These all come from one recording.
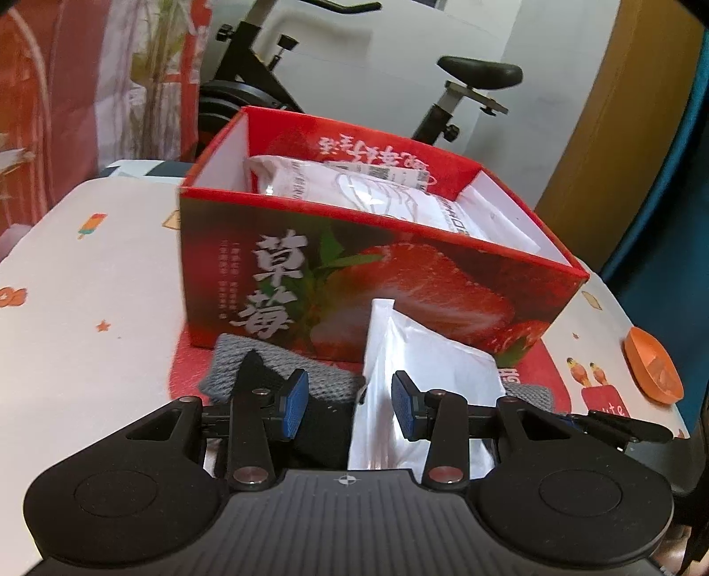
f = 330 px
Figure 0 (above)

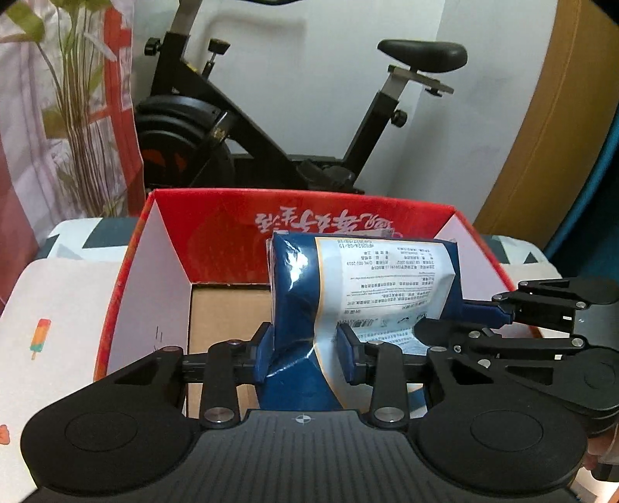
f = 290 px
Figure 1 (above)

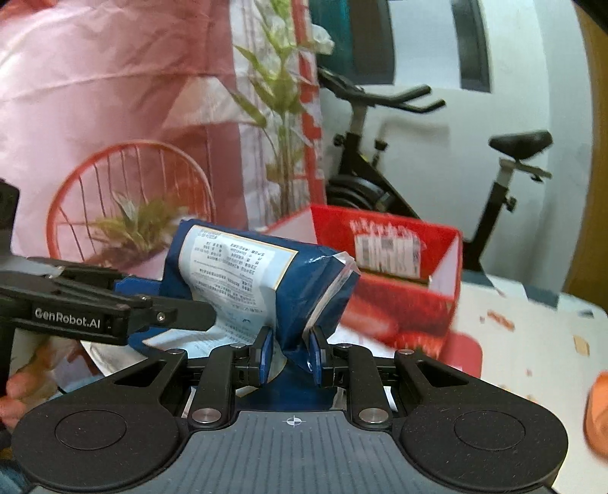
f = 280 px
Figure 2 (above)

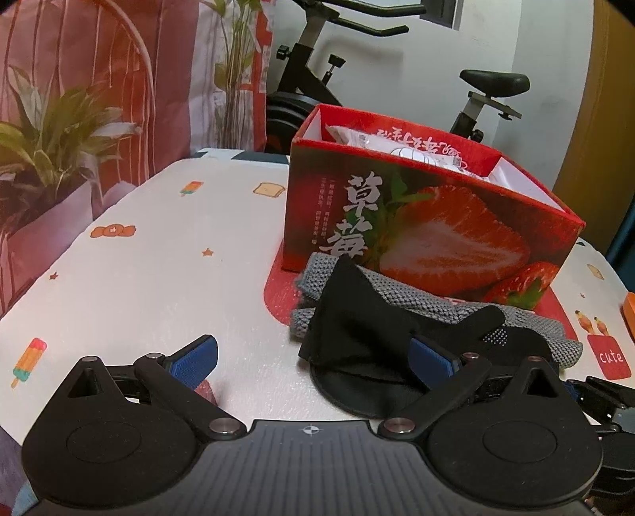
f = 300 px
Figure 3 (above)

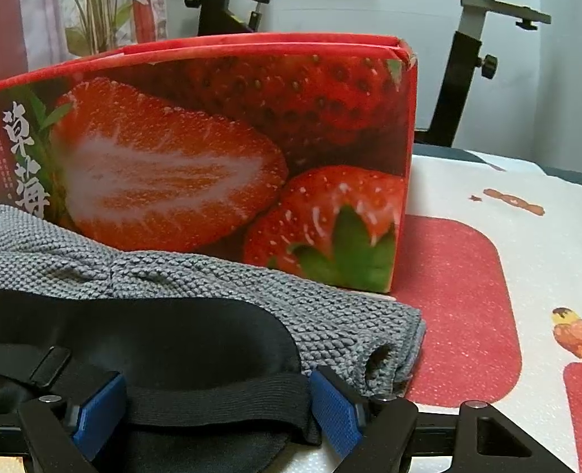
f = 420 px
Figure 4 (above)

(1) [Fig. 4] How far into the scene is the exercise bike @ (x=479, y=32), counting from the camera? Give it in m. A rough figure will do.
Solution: The exercise bike @ (x=479, y=32) sits 0.74 metres from the camera.
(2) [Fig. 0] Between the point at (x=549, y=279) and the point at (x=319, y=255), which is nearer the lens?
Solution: Of the point at (x=319, y=255) and the point at (x=549, y=279), the lower depth value goes to the point at (x=319, y=255).
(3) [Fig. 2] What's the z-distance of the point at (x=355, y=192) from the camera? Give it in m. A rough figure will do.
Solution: The distance between the camera and the point at (x=355, y=192) comes out to 1.05 metres.
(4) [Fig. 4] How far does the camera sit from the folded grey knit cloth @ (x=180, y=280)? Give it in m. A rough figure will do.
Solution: The folded grey knit cloth @ (x=180, y=280) has a depth from the camera of 0.19 metres.
